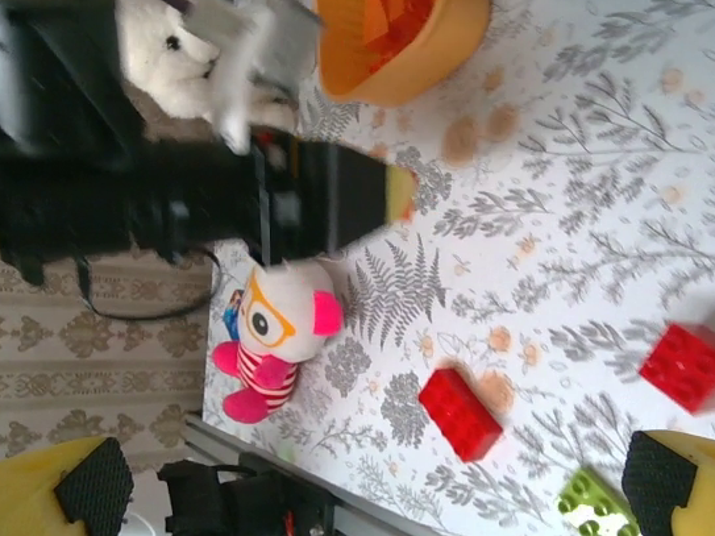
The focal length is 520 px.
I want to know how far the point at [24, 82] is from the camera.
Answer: 18.3 centimetres
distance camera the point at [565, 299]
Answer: 32.9 centimetres
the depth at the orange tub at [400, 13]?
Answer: 43.5 centimetres
